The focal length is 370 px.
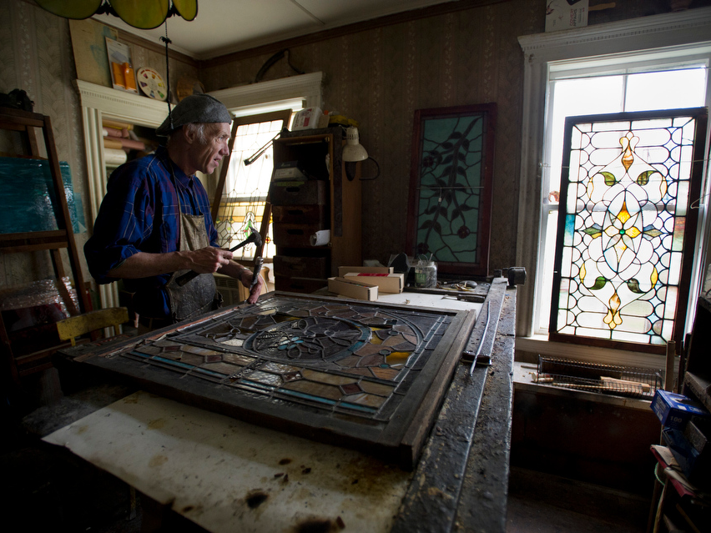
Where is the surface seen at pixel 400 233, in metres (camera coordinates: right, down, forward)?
(0.41, -0.30, 3.41)

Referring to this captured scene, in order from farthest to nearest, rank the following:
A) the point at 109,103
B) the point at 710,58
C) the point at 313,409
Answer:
the point at 109,103 → the point at 710,58 → the point at 313,409

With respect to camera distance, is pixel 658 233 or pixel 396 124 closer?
pixel 658 233

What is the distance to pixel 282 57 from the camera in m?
3.84

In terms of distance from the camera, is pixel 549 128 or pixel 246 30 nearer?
pixel 549 128

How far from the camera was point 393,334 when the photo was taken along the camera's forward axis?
1.33 meters

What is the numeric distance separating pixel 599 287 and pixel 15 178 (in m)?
4.42

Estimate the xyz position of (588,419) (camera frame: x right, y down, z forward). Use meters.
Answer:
(1.53, 1.00, 2.45)

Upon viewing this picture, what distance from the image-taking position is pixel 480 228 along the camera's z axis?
9.58 feet

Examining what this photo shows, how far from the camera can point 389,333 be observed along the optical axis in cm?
135

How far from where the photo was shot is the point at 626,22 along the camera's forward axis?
254 centimetres

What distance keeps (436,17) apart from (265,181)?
218 cm

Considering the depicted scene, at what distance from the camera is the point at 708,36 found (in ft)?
7.86

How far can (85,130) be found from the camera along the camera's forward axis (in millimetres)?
3371

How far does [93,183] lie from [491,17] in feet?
12.2

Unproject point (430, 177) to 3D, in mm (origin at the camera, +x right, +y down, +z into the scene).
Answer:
(615, -735, 3075)

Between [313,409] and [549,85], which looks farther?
[549,85]

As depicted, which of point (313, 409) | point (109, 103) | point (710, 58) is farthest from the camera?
point (109, 103)

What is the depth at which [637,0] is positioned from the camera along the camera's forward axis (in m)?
2.54

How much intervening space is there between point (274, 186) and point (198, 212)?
3.74 feet

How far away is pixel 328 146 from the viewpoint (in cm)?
305

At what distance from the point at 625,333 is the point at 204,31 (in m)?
4.58

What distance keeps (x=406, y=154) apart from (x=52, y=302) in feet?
10.2
